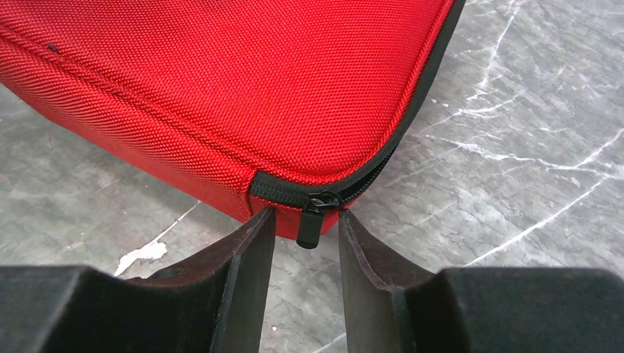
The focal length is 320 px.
Input: depth from camera for the surface at [46, 115]
Answer in millimetres.
Output: It's 202 mm away.
Input: Along the viewing direction, how far away is the surface at [174, 150] (millimetres)?
Output: Around 138 mm.
Input: If you stretched a string from the surface at [46, 115] straight to the surface at [561, 171], how long would it be (millimetres)?
Output: Straight line: 381 mm.
Input: Which one's further back, the surface at [311, 315] or the surface at [222, 53]?
Output: It would be the surface at [311, 315].
Input: closer one? the surface at [447, 293] / the surface at [561, 171]
Output: The surface at [447, 293] is closer.
Input: distance from the surface at [174, 150] to the surface at [311, 315] (millimetres)?
Output: Roughly 129 mm.
Input: Quick check: how far is the surface at [447, 293] from the surface at [222, 53] (millimetres)?
Output: About 145 mm apart.
